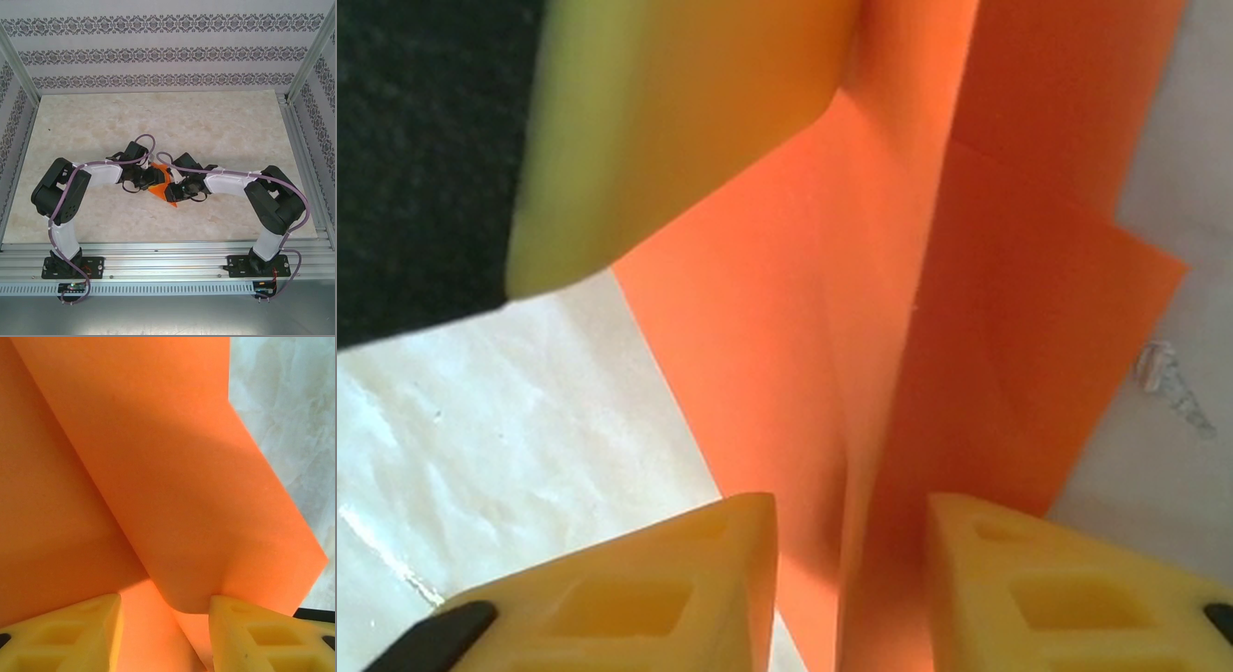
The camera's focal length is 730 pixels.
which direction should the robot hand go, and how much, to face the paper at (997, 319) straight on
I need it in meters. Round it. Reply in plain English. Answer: You point straight at the paper at (997, 319) after moving 0.02 metres to the right and 0.03 metres up.
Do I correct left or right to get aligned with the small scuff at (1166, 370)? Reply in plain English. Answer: The small scuff at (1166, 370) lies to the gripper's right.
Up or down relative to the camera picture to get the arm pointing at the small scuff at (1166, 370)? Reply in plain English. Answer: Pointing the TCP at the small scuff at (1166, 370) means moving it in the image up.
